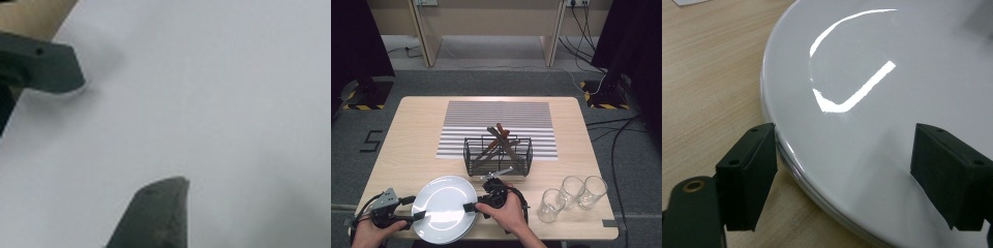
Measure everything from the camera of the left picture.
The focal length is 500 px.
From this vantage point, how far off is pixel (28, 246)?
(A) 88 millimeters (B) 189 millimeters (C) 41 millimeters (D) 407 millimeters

(B) 189 millimeters

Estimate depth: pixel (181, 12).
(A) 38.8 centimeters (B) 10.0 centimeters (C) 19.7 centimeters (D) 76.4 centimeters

(C) 19.7 centimeters

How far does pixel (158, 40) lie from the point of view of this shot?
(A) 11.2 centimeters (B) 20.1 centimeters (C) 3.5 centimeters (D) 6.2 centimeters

(B) 20.1 centimeters

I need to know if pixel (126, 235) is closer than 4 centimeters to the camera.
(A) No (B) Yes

(A) No

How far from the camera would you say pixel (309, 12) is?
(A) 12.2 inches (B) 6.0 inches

(B) 6.0 inches

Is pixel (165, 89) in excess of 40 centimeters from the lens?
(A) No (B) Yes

(A) No

